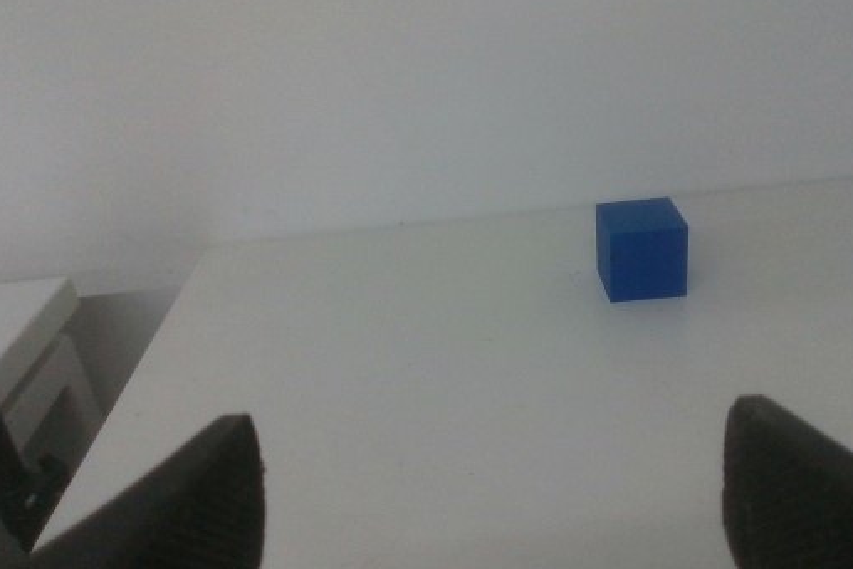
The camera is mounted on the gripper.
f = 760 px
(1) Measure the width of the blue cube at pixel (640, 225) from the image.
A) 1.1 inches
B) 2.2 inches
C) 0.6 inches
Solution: B)
